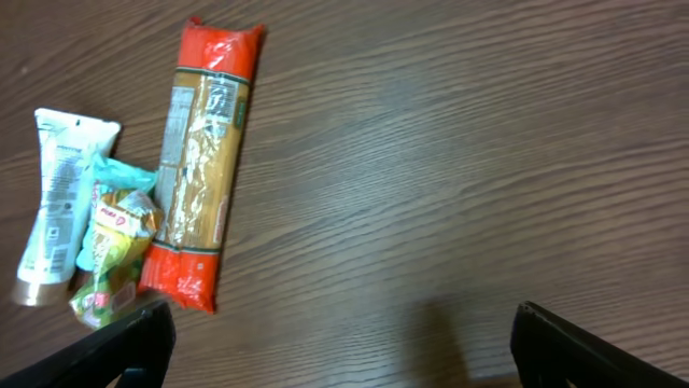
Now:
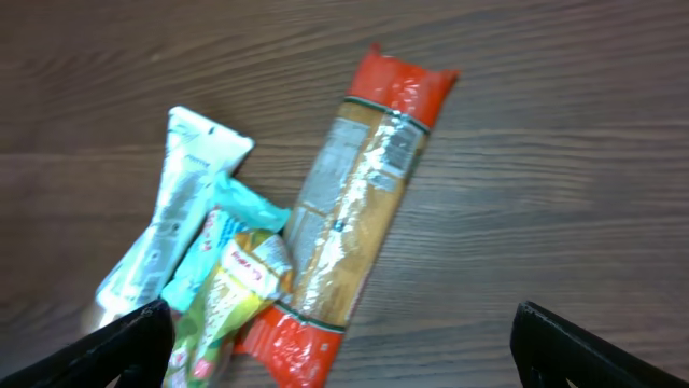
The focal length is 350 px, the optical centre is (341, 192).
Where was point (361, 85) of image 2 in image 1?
[183, 56]
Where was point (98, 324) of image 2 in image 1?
[28, 296]
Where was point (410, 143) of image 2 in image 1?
[230, 94]
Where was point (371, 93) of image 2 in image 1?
[191, 60]
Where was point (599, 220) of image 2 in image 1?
[389, 119]
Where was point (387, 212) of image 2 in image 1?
[226, 153]
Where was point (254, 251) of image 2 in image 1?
[118, 204]
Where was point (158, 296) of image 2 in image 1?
[74, 265]
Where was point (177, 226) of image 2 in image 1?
[69, 206]
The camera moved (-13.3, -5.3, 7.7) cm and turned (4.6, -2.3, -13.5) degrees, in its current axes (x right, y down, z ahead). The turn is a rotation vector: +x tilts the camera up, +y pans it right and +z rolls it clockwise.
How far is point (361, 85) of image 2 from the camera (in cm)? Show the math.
In image 1: (183, 56)
Lens distortion: small
Without the rotation = (183, 56) rotated by (-4.6, 2.3, 13.5) degrees = (235, 59)
Disparity in x = 235 - 361 = -126 px
Pixels from centre = 235 - 341 = -106 px
Depth = (focal length * move right - pixels from centre * move ahead) / disparity = (350 * (-13.3) - (-106) * 7.7) / (-126) = (-4655 - (-816.2)) / (-126) = -3838.8 / (-126) = 30.5 cm
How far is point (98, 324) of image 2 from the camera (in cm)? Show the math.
In image 1: (28, 296)
Lens distortion: small
Without the rotation = (28, 296) rotated by (-4.6, 2.3, 13.5) degrees = (29, 249)
Disparity in y = 249 - 324 = -75 px
Pixels from centre = 249 - 192 = 57 px
Depth = (focal length * move down - pixels from centre * move ahead) / disparity = (350 * (-5.3) - 57 * 7.7) / (-75) = (-1855 - 438.9) / (-75) = -2293.9 / (-75) = 30.6 cm
